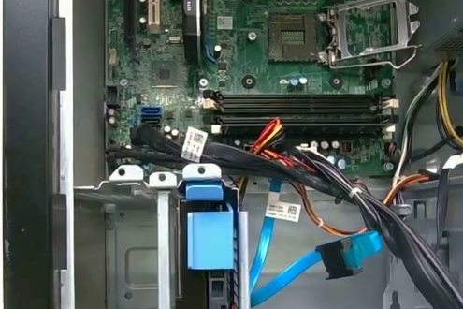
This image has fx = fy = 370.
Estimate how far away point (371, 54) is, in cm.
30.2
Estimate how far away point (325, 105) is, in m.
0.306
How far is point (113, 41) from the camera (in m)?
0.310
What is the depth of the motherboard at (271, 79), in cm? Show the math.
Physical size ≈ 24.2 cm
Edges: (107, 79), (392, 79)
Apparent size = 392 - 107 = 285 px
Distance = focal length · physical size / apparent size = 370 · 24.2 / 285 = 31.4 cm
